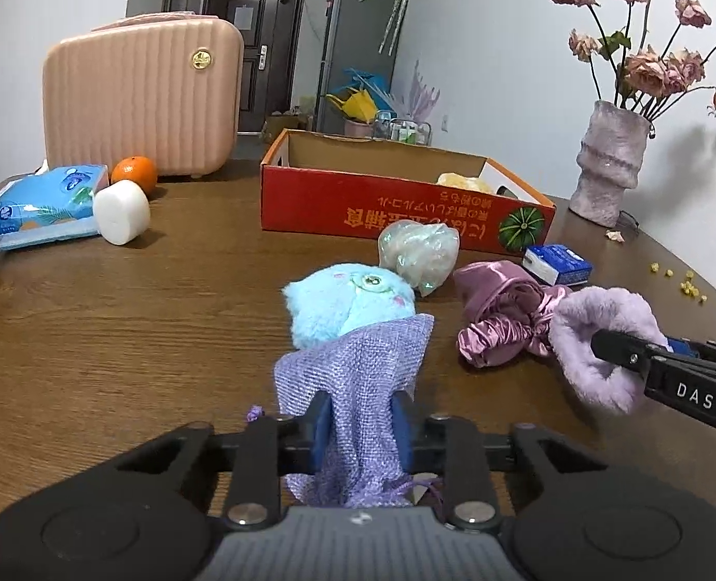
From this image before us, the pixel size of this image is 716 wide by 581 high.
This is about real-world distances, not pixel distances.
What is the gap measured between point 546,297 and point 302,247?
22.6cm

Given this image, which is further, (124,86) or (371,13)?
(371,13)

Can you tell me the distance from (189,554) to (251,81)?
4.903 metres

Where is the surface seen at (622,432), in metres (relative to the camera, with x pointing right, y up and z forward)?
(0.189, -0.099, 0.215)

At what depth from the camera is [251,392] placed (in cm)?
21.4

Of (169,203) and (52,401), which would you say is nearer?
(52,401)

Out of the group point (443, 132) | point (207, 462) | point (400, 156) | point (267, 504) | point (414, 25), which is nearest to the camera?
point (267, 504)

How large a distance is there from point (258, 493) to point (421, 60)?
262.3 cm

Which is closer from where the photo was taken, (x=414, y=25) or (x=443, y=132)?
(x=443, y=132)

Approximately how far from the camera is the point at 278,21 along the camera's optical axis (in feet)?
12.089

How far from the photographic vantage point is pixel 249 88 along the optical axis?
4.089 m

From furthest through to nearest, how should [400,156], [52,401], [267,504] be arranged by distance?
[400,156]
[52,401]
[267,504]

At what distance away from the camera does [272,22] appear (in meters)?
3.681

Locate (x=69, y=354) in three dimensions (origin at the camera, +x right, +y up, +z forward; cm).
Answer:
(-19.6, -4.1, 20.7)

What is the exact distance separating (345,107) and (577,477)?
284.9 centimetres

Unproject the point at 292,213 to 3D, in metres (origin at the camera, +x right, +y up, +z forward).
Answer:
(-0.066, 0.078, 0.384)

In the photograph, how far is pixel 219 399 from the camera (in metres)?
0.205

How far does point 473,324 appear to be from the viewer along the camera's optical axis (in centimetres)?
24.6

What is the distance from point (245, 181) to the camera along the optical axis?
1.720 feet

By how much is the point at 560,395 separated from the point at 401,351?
15.1 centimetres

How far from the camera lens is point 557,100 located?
1.029 m

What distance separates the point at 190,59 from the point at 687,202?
951mm

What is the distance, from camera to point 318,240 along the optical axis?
1.280 feet
